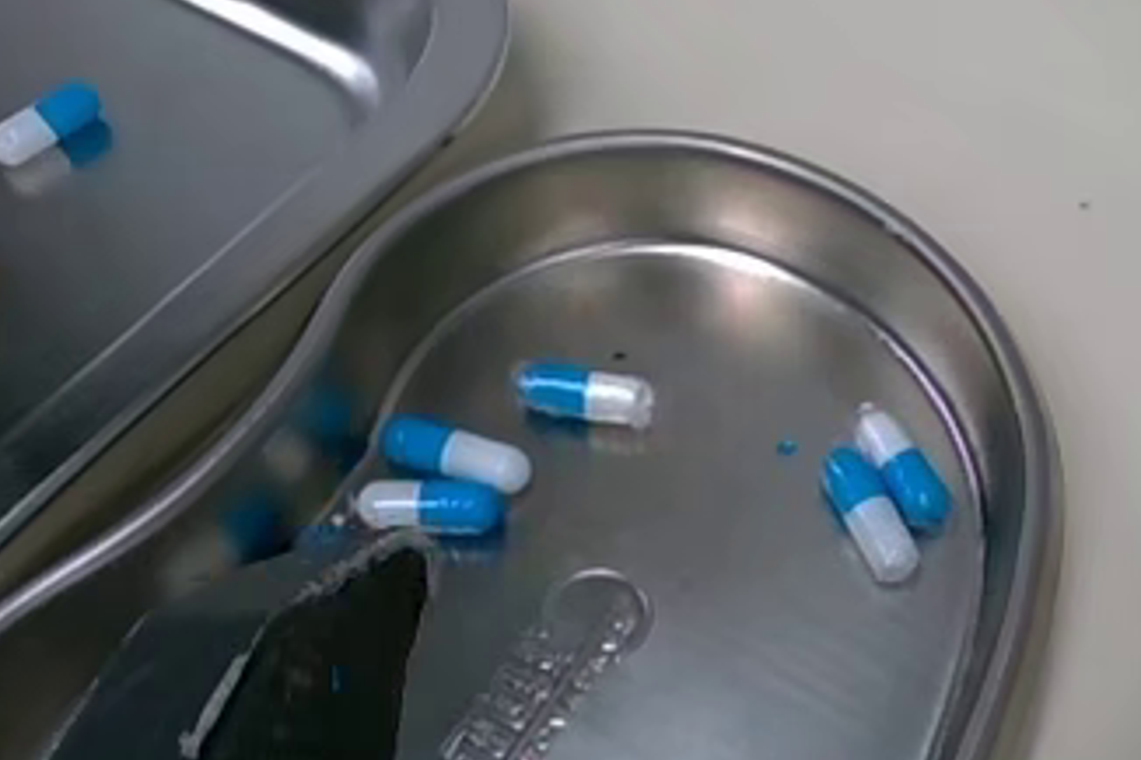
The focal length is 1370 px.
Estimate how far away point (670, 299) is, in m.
0.215
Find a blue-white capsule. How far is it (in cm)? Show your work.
Position in the image: (414, 443)
Opposite edges: (382, 433), (531, 475)
Size in the image = √((531 − 382)² + (475 − 433)²) = 155 px
Real size ≈ 2.3 cm
Depth = focal length × real size / size in the image = 1370 × 2.3 / 155 = 20.3 cm
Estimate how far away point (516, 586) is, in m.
0.191
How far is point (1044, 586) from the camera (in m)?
0.185
